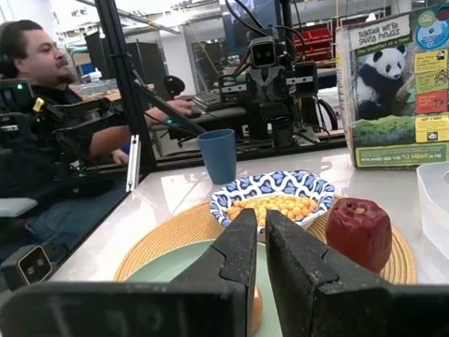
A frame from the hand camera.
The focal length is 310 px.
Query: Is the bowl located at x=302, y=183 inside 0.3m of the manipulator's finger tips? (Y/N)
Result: N
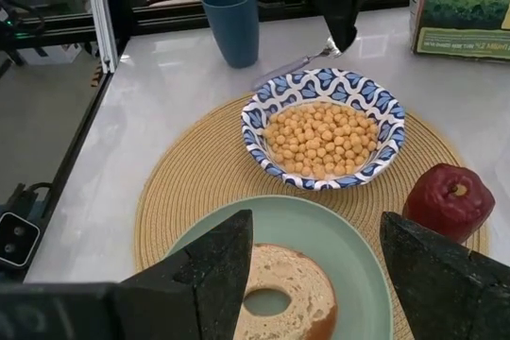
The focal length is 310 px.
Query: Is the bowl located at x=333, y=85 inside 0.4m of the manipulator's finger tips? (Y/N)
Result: Y
